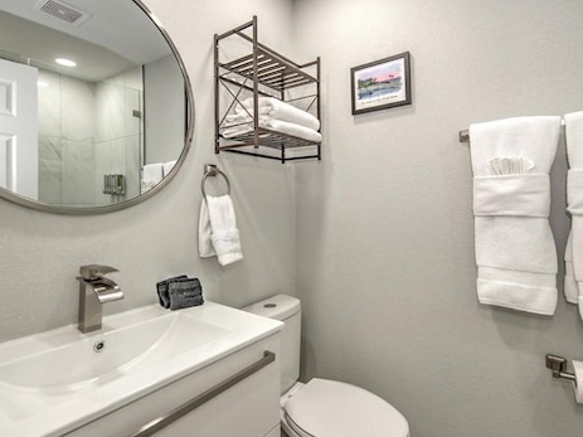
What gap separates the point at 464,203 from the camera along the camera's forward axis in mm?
1264

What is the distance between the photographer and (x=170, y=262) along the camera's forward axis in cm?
119

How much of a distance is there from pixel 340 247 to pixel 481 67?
1.00 m

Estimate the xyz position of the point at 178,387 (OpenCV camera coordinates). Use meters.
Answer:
(-0.25, 0.37, 0.70)

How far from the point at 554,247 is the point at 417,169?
57 cm

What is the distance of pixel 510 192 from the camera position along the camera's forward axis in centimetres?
109

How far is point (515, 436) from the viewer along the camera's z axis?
1.20 meters

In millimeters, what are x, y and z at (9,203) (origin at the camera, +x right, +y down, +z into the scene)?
(-741, -42, 825)

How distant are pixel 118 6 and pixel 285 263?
4.31ft

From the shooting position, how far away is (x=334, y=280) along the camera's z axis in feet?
5.39

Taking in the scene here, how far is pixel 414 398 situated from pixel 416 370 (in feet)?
0.42

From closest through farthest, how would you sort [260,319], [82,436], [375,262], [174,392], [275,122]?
[82,436], [174,392], [260,319], [275,122], [375,262]

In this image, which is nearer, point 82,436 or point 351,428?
point 82,436

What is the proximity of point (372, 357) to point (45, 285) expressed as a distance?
136 centimetres

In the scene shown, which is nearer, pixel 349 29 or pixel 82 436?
pixel 82 436

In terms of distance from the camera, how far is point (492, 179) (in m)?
1.12

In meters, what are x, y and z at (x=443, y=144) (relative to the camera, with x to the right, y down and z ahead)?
(0.66, -0.32, 1.30)

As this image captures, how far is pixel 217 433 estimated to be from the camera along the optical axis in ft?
2.56

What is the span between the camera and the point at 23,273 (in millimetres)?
852

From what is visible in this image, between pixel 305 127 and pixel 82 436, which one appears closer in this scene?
pixel 82 436

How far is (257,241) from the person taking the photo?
1.56 m

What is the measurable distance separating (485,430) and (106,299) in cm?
149

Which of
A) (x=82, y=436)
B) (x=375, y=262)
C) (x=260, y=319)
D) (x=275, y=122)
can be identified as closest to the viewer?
(x=82, y=436)
